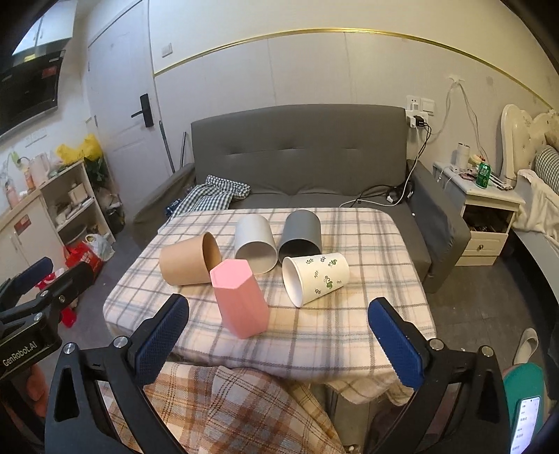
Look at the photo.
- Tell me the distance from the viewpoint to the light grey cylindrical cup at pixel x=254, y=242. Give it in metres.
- About 0.334 m
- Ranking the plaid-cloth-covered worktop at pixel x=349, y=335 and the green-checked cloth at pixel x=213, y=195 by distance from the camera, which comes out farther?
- The green-checked cloth
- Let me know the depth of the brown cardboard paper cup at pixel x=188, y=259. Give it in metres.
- About 0.309 m
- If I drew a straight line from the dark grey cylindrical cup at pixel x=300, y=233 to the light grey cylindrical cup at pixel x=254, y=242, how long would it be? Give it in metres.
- About 0.073 m
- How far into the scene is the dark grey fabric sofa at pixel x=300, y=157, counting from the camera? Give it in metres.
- About 1.015 m
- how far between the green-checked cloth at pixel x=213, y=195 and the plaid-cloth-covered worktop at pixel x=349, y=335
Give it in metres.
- About 0.985 m
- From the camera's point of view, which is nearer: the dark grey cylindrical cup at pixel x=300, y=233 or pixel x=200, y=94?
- The dark grey cylindrical cup at pixel x=300, y=233
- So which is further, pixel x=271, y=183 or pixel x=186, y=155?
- Pixel x=186, y=155
